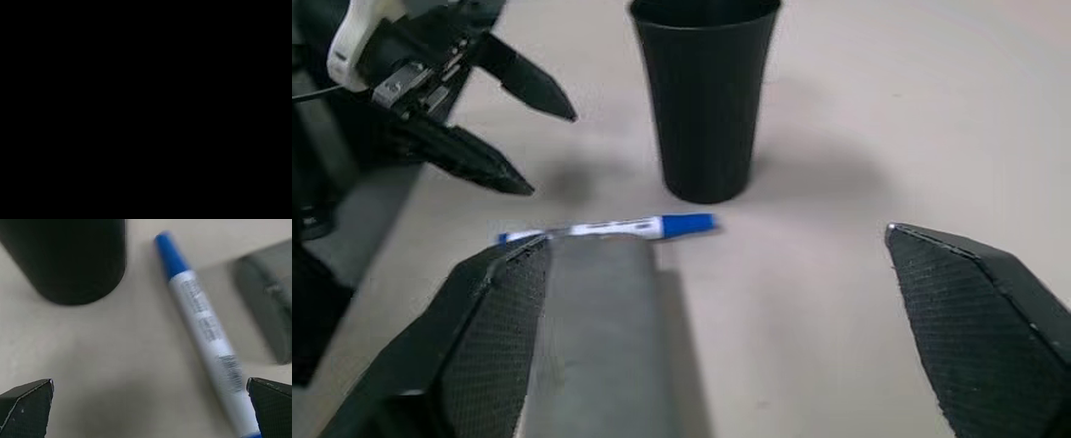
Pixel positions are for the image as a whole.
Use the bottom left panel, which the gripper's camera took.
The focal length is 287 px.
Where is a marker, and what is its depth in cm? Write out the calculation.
Location: (209, 338)
Edge pixels: (196, 347), (225, 334)
Size in the image = √((225 - 196)² + (347 - 334)²) = 32 px
Real size ≈ 1.6 cm
Distance = focal length × real size / size in the image = 287 × 1.6 / 32 = 14.4 cm
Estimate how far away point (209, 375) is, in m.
0.151
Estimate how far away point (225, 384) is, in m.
0.135
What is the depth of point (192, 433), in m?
0.140
